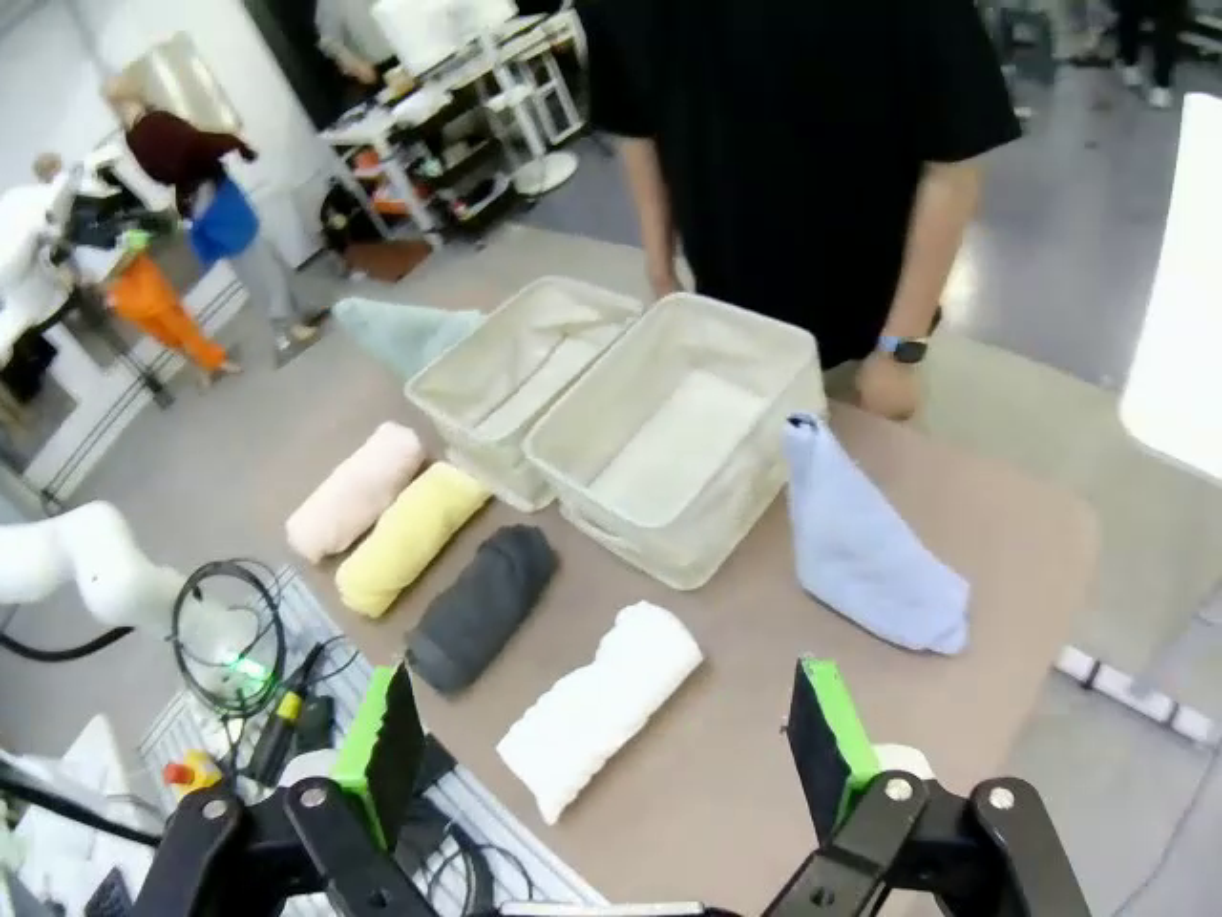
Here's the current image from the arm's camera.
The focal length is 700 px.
Tell me the width of the yellow roll in the real world. I need it in cm. Roughly is fine.
9 cm
Measure the yellow roll for me, longest side. I need it in cm. Roughly is fine.
22 cm
I'd like the distance from the camera to the periwinkle blue towel near (863,562). I need it in cm. Roughly is fine.
59 cm
